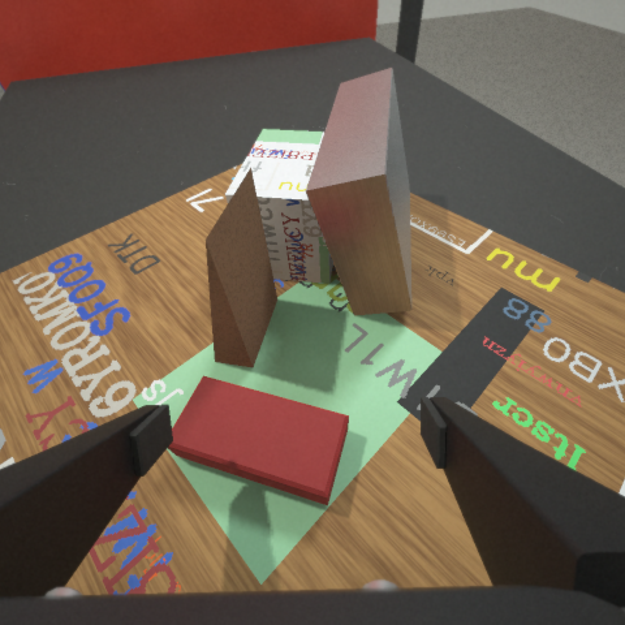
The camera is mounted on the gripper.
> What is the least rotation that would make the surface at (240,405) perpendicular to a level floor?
~90 degrees
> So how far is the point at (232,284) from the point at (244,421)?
~0.05 metres
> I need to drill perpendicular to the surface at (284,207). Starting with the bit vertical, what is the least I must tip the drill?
~90 degrees
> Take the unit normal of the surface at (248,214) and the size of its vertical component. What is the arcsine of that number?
~0 degrees
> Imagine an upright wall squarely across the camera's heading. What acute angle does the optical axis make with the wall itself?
~39 degrees
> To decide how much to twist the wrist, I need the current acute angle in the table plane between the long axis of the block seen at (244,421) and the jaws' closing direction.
~17 degrees
